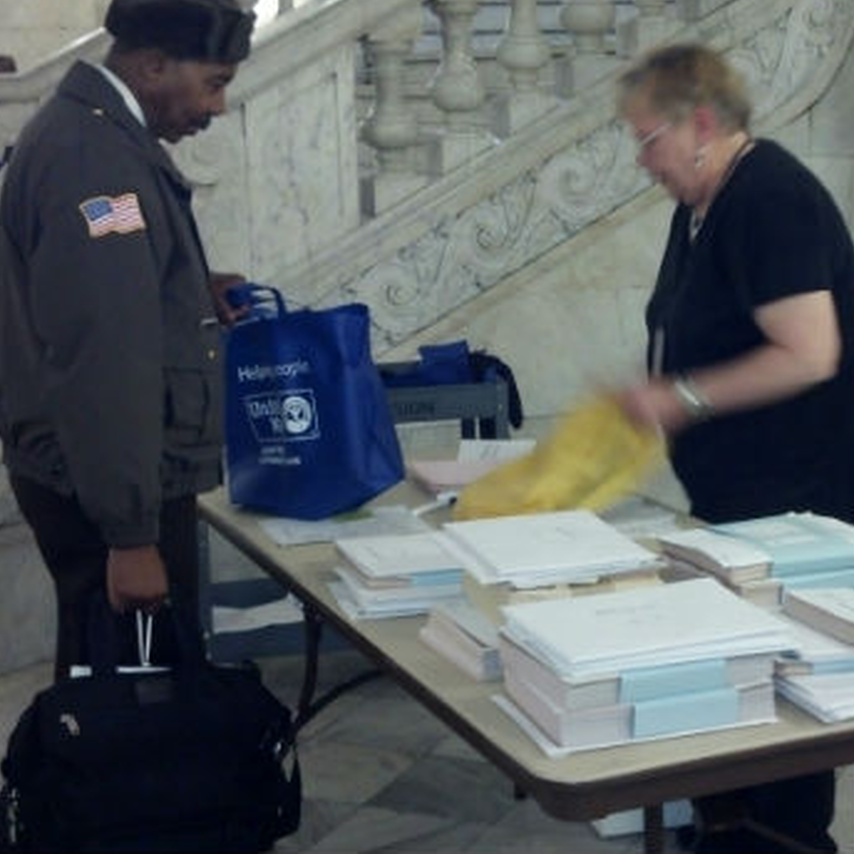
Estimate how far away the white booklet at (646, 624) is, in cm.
208.2
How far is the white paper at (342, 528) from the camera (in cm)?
313.5
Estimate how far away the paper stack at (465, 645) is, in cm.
234.6
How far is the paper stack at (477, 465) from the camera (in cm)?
350.4
